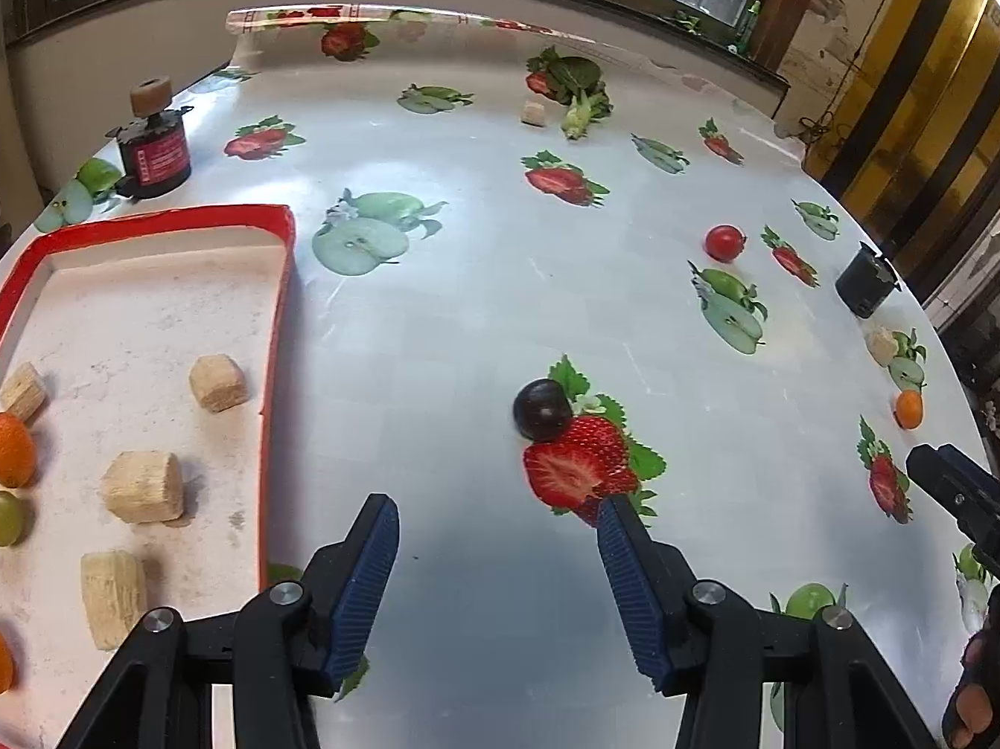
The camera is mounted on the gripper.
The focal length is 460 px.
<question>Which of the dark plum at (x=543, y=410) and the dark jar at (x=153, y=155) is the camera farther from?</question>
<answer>I think the dark jar.</answer>
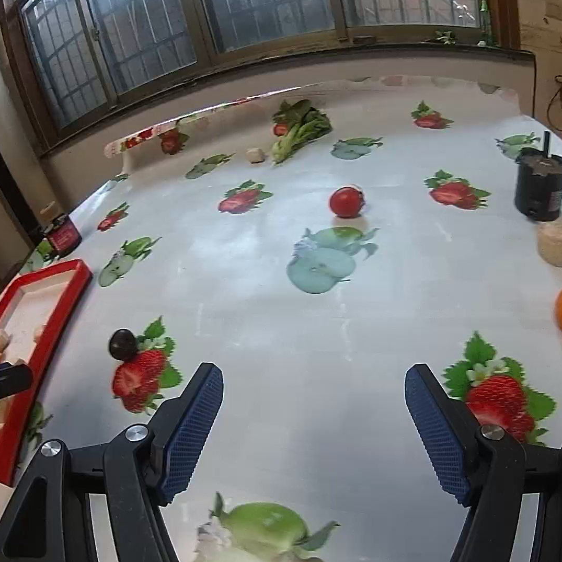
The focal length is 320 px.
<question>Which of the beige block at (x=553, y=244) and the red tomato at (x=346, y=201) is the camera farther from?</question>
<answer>I think the red tomato.</answer>
